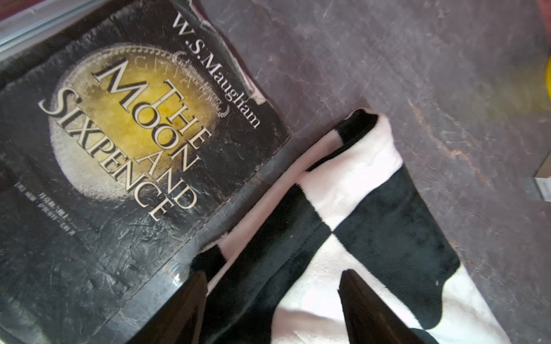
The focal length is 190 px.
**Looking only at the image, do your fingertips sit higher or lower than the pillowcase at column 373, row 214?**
lower

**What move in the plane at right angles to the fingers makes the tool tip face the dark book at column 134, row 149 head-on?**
left: 9.7cm, then up: 4.0cm

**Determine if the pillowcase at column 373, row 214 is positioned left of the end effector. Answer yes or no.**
no

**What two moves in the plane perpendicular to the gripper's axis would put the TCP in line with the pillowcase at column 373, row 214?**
right: 10.5cm, then down: 4.3cm

